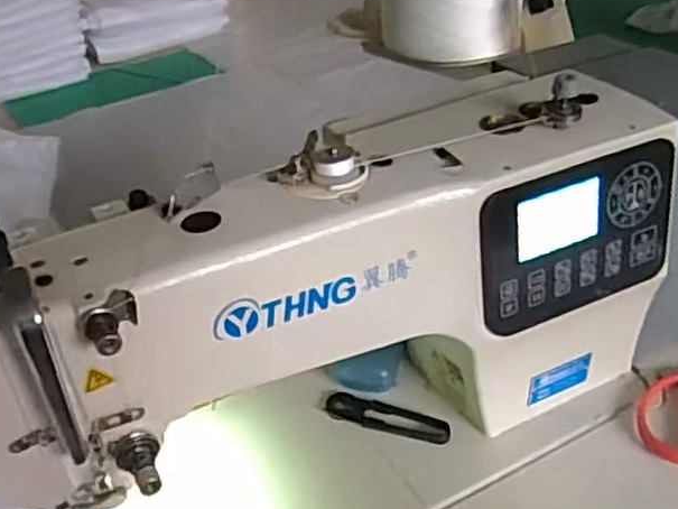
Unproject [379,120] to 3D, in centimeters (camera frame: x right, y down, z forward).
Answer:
(2.7, -8.9, 51.1)

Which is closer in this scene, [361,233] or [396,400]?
[361,233]

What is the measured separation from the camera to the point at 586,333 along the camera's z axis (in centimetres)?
57.1

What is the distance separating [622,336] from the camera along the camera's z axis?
0.589 meters

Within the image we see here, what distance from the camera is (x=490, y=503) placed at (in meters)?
0.521

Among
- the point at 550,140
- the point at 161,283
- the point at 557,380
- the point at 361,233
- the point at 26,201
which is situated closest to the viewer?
the point at 161,283

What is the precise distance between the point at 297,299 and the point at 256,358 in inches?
1.74

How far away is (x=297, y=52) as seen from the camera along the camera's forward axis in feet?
8.681

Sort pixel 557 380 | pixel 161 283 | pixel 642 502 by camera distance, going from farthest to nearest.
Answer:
pixel 557 380 > pixel 642 502 > pixel 161 283

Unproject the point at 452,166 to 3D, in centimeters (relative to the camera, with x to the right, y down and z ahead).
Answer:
(6.7, -5.2, 45.4)

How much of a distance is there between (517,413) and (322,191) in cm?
25.0

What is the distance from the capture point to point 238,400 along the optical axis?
0.610 metres

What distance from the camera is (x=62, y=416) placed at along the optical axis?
367 mm

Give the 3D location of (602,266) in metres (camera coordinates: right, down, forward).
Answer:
(0.175, 0.008, 0.507)

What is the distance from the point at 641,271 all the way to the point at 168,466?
366 millimetres

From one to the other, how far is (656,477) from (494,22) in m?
0.513

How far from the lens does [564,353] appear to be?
571 millimetres

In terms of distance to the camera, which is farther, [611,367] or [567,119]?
[611,367]

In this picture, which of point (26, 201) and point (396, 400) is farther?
point (26, 201)

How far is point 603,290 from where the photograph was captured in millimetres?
518

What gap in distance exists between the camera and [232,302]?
407mm

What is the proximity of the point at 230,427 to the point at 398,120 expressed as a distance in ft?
0.877

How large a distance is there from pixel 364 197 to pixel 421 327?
0.311 ft
